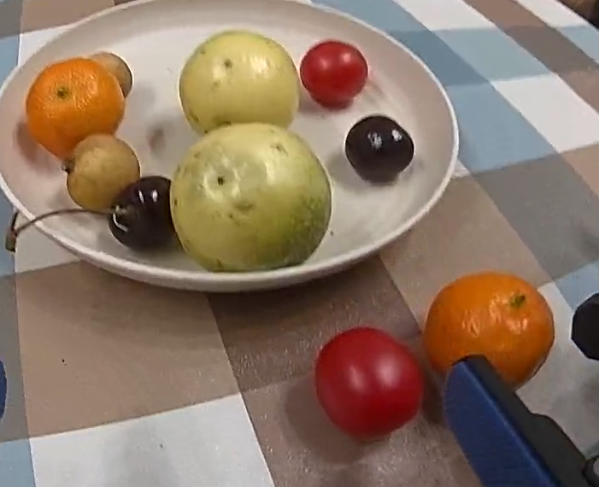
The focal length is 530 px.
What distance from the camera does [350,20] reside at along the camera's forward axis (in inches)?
11.82

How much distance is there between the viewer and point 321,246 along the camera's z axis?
21.4 cm

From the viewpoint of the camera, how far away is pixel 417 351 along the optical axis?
0.195 meters

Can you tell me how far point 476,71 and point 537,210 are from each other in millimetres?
135

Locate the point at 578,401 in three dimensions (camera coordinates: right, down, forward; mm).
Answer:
(115, 65, 186)

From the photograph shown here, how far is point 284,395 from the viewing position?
0.178m

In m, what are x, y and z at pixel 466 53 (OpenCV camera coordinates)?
(0.127, -0.137, 0.358)

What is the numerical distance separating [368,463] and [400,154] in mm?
134

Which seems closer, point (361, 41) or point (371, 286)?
point (371, 286)

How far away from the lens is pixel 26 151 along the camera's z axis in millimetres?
219

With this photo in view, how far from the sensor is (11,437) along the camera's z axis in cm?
15.0

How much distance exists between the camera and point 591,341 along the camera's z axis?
0.154 m

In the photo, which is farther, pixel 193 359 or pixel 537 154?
pixel 537 154

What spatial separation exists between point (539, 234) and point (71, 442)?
0.740 ft

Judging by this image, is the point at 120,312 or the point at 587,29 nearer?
the point at 120,312

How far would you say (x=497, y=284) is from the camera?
0.571 ft

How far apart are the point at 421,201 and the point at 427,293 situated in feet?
0.125
